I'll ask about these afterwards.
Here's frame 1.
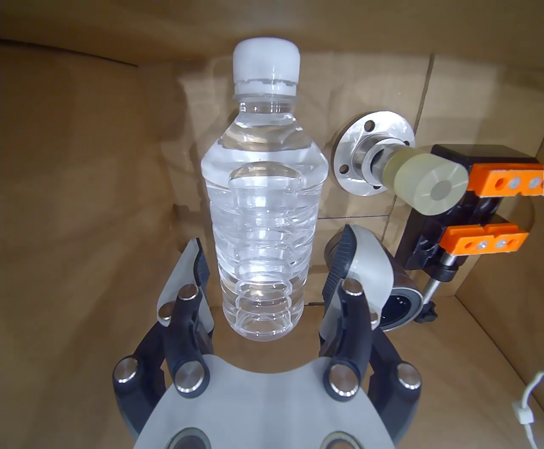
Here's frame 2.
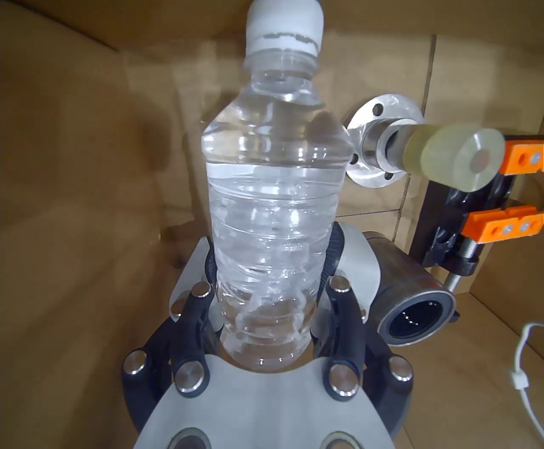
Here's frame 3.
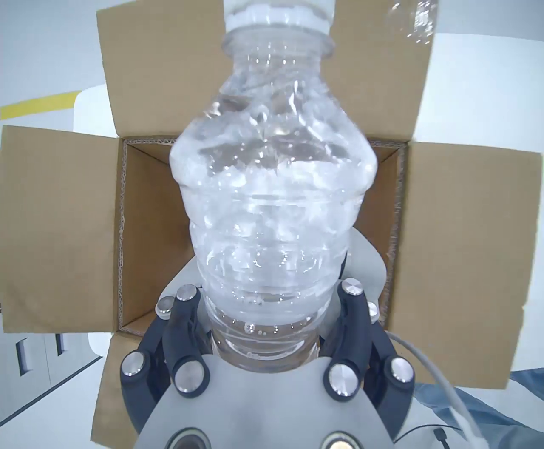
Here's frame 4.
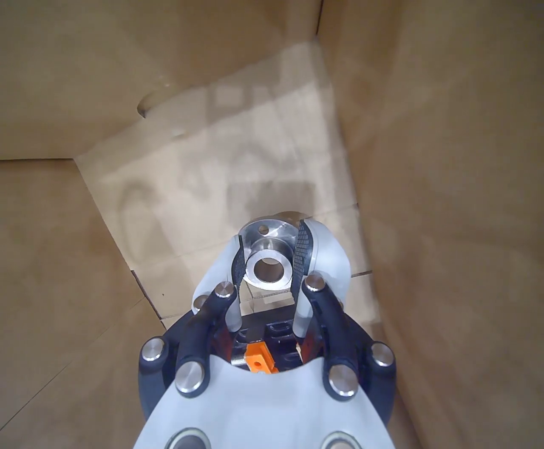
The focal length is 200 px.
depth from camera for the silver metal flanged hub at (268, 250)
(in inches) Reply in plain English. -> Its depth is about 4.7 inches.
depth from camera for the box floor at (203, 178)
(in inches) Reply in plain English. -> I'd estimate 6.8 inches.
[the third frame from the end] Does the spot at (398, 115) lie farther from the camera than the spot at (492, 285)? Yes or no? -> no
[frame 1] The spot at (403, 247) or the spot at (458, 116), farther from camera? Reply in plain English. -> the spot at (403, 247)
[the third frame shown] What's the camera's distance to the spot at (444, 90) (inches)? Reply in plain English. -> Maybe 12.4 inches.
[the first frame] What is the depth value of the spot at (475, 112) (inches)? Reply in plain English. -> Roughly 5.3 inches from the viewpoint.
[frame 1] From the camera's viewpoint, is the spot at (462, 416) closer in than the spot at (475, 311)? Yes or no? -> yes
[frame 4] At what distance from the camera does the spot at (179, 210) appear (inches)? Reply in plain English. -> Maybe 7.3 inches.
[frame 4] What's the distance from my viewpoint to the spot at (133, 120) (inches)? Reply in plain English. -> About 6.2 inches from the camera.
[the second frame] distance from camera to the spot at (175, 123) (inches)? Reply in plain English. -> Roughly 5.1 inches.
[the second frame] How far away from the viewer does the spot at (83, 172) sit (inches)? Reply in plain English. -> I'd say 3.4 inches.
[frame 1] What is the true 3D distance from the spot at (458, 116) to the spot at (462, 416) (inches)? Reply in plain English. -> My estimate is 8.7 inches.
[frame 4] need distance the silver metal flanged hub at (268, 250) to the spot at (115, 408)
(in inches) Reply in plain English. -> Straight line: 7.2 inches.
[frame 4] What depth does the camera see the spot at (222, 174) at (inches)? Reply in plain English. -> I'd estimate 6.7 inches.
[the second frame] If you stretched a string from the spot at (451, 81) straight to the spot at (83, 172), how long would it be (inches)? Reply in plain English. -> Best guess: 8.6 inches.
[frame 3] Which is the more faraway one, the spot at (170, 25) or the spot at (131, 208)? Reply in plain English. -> The more distant is the spot at (131, 208).
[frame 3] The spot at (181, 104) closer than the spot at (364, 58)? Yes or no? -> no
